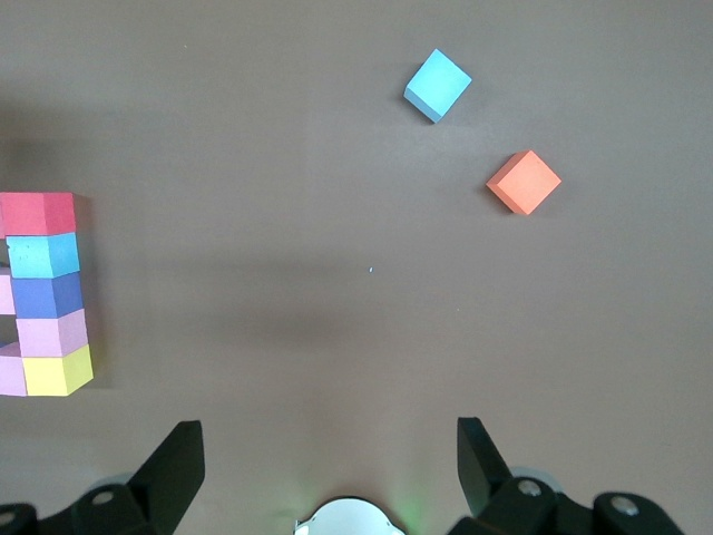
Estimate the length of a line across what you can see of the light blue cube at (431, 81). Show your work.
Real size ~ 5.9 cm
Edge pixels: (418, 71), (455, 101)
Size in pixels = sqrt((455 - 418)**2 + (101 - 71)**2) = 48 px
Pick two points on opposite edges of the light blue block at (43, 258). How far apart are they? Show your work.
Real size ~ 5.8 cm
Edge pixels: (42, 237), (44, 278)
Size in pixels = sqrt((44 - 42)**2 + (278 - 237)**2) = 41 px
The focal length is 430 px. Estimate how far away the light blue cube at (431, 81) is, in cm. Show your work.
Distance from the camera = focal length * real size / size in pixels = 430 * 5.9 / 48 = 52.9 cm
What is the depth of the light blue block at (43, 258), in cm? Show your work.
Distance from the camera = focal length * real size / size in pixels = 430 * 5.8 / 41 = 60.8 cm
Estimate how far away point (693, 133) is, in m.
0.599
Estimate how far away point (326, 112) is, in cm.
61.2
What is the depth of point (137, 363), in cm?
69.3
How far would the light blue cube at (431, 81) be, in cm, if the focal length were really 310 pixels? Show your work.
Distance from the camera = focal length * real size / size in pixels = 310 * 5.9 / 48 = 38.1 cm
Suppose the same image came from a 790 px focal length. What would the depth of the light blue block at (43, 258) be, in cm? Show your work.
Distance from the camera = focal length * real size / size in pixels = 790 * 5.8 / 41 = 111.8 cm
